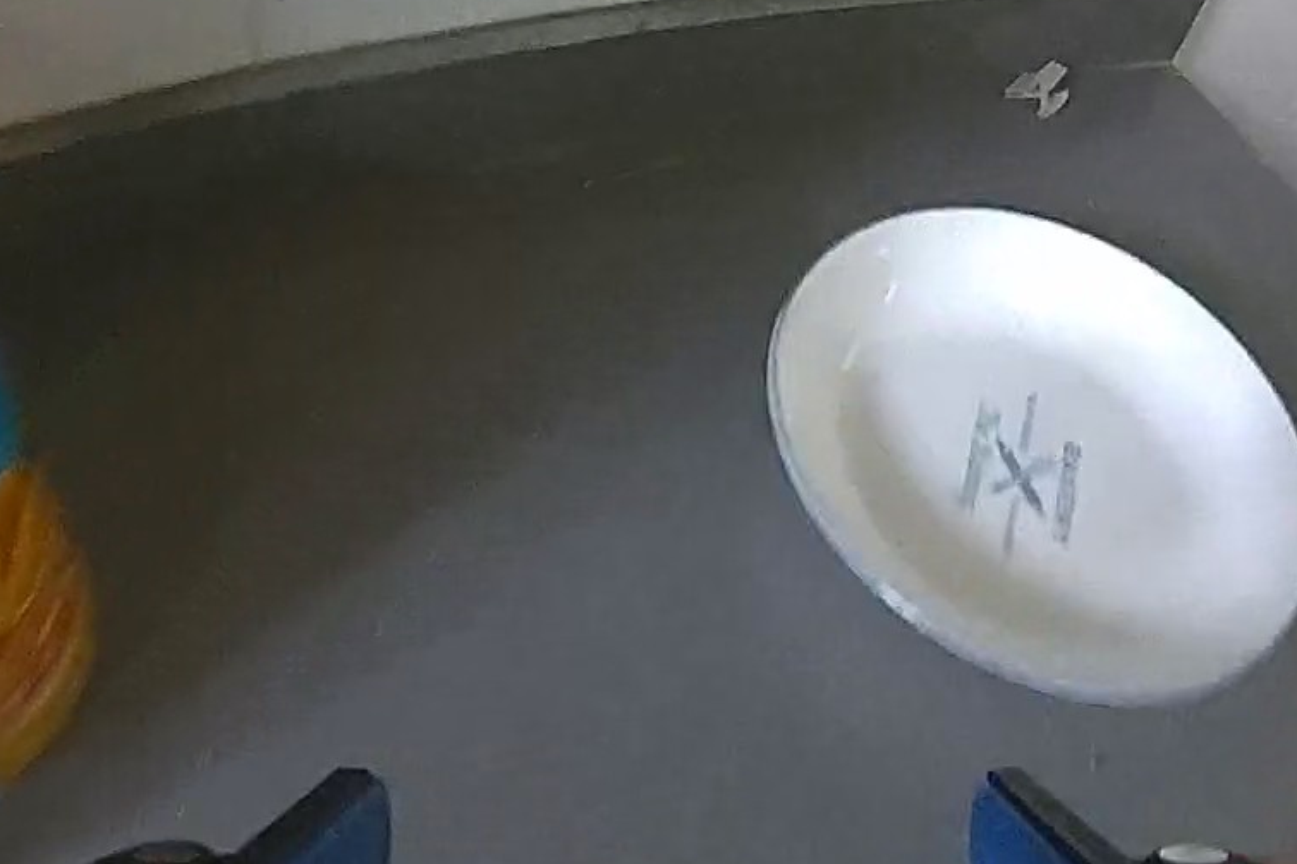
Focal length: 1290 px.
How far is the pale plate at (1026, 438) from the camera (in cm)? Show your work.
True span ≈ 17.3 cm
Edge pixels: (796, 289), (1289, 618)
Apparent span = √((1289 − 796)² + (618 − 289)²) = 593 px
Distance from the camera = focal length × true span ÷ apparent span = 1290 × 17.3 ÷ 593 = 37.6 cm
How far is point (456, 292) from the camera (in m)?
0.388
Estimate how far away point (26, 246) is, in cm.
34.5
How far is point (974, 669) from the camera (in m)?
0.347
